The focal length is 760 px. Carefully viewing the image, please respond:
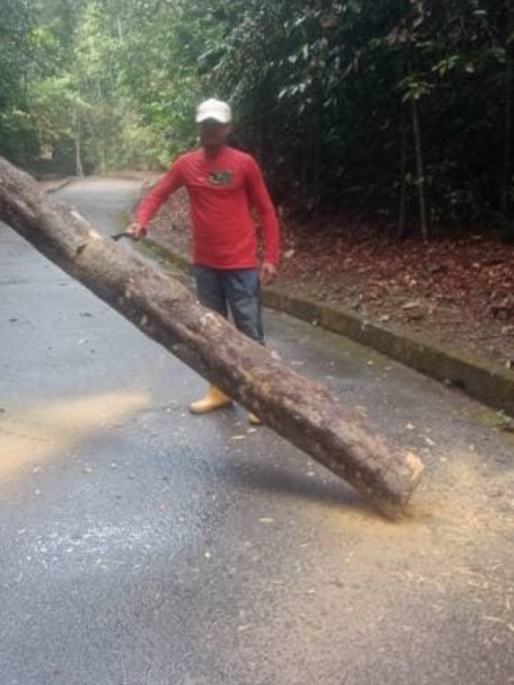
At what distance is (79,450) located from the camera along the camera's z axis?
458cm

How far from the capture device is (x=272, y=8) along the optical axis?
9.42 meters

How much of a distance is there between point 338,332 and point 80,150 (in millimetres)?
38792

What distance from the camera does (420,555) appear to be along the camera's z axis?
336 centimetres

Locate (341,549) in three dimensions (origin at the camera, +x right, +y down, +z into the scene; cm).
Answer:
(36, 89, 342)

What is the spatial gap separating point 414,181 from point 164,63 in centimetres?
1173

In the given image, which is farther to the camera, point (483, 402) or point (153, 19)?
point (153, 19)

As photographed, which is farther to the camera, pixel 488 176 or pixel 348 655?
pixel 488 176

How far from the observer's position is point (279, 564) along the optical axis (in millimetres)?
3304

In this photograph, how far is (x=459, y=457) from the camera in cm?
437

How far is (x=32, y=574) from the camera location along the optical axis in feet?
10.6

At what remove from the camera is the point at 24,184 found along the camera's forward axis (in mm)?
4876

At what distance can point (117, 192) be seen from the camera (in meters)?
25.0

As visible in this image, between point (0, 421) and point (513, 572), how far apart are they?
3.34 m

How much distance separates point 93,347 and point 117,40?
2364 centimetres

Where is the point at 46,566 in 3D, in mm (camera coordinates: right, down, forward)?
(-912, 964, 3309)

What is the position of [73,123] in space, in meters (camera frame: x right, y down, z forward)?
(-10.09, -12.04, 40.44)

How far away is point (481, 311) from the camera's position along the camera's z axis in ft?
21.6

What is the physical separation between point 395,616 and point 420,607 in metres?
0.12

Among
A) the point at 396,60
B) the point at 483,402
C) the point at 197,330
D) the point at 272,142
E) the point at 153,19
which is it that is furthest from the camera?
the point at 153,19

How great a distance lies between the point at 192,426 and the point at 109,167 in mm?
40865

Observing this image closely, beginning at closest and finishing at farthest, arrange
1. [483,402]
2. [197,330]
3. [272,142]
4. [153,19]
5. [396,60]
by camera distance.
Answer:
[197,330] < [483,402] < [396,60] < [272,142] < [153,19]

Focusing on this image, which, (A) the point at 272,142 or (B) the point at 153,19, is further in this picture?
(B) the point at 153,19
